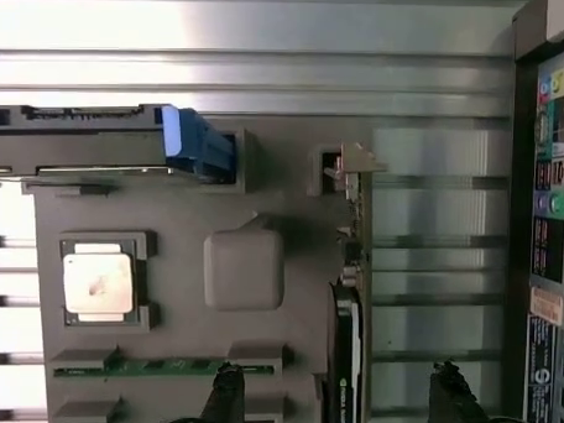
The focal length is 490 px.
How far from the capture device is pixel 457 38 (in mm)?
312

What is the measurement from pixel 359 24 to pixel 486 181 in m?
0.132

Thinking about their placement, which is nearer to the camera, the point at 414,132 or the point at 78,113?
the point at 78,113

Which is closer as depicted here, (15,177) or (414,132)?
(15,177)

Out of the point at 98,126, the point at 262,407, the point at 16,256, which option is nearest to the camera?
the point at 98,126

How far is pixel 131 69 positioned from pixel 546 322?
0.315 metres

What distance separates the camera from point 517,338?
306 mm

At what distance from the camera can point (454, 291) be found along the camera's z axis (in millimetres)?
322

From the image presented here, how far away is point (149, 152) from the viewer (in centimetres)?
16.9

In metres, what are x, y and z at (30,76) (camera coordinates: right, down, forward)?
(-0.163, -0.087, 0.329)

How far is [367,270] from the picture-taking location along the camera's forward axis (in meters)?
0.266

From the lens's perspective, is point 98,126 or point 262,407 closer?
point 98,126

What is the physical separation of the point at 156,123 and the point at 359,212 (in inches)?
4.55

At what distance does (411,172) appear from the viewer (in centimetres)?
31.9

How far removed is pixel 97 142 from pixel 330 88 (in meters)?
0.185

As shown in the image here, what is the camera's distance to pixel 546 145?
28.5cm

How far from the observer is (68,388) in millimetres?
327

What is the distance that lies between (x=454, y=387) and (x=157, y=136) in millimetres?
122

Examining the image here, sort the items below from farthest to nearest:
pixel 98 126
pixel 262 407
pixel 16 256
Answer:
pixel 16 256 > pixel 262 407 > pixel 98 126

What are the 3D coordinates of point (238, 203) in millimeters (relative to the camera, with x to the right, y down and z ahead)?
(-28, -5, 320)

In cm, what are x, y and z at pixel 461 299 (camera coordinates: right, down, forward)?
(12.3, 6.0, 32.2)

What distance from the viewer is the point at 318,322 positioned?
0.322 m
